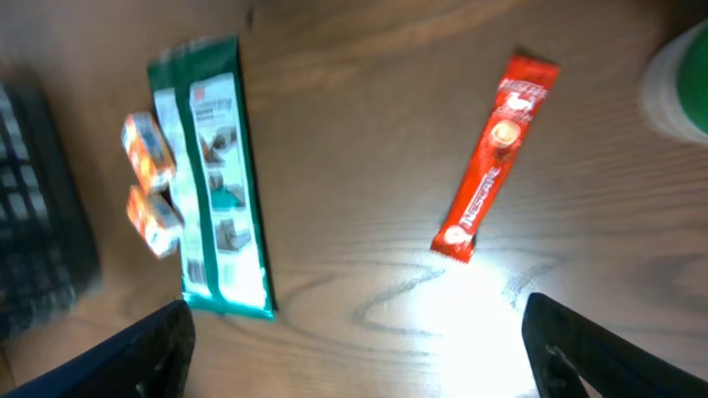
Operator: How far do the arm's fingertips sit from the package @ <195, 81>?
A. 209 mm
B. 70 mm
C. 360 mm
D. 121 mm
Robot: C. 360 mm
Operator: Relative move from jaws to the packet @ <529, 75>?
A. 123 mm to the right, 45 mm down, 190 mm forward
B. 123 mm to the left, 45 mm down, 190 mm forward
C. 123 mm to the left, 45 mm up, 190 mm forward
D. 123 mm to the right, 45 mm up, 190 mm forward
Robot: D. 123 mm to the right, 45 mm up, 190 mm forward
